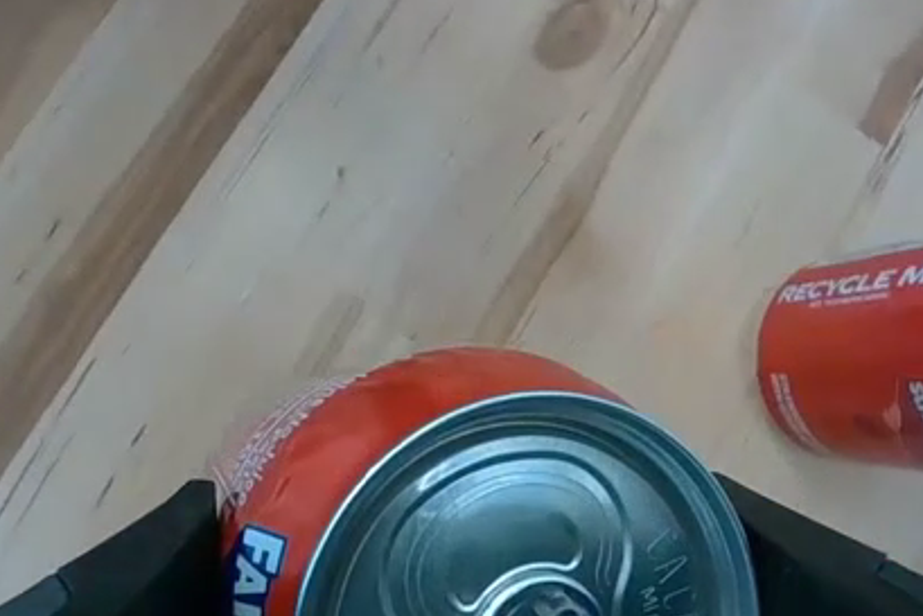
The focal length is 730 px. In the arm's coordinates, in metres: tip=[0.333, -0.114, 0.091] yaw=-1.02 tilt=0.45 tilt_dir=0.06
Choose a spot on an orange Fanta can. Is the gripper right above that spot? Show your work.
Orange Fanta can: at (490, 578)
Going straight down, the gripper lands at: (437, 519)
Offset right in the image: about -0.003 m
Offset up in the image: about -0.003 m
Image right, in the arm's axes = (cos(yaw), sin(yaw)) = (cos(-1.02), sin(-1.02)) = (0.523, -0.852)
Image up, in the arm's axes = (-sin(yaw), cos(yaw)) = (0.852, 0.523)
Move = offset right * image right + offset up * image up = -0.003 * (0.523, -0.852) + (-0.003) * (0.852, 0.523) = (-0.004, 0.001) m
Target = tip + move = (0.333, -0.114) + (-0.004, 0.001) = (0.329, -0.113) m
Length of the move = sqrt((-0.004)^2 + 0.001^2) = 0.004 m
Lined up (within 0.02 m)? 0.004 < 0.02, so yes
